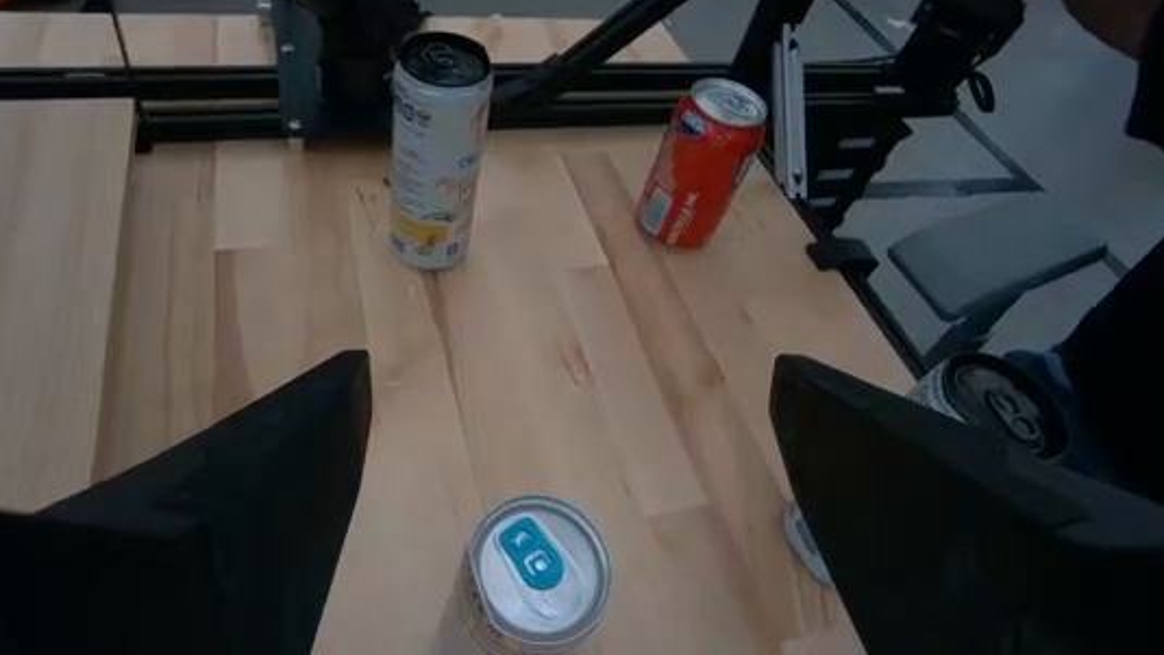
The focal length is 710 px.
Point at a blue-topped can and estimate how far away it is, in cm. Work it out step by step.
Position in the image: (534, 575)
Opposite edges: (462, 574), (610, 574)
Span in the image = 610 - 462 = 148 px
True span ≈ 5.2 cm
Distance = focal length * true span / span in the image = 710 * 5.2 / 148 = 24.9 cm
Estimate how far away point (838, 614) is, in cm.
38.8
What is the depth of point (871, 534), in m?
0.08
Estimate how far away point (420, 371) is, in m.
0.45
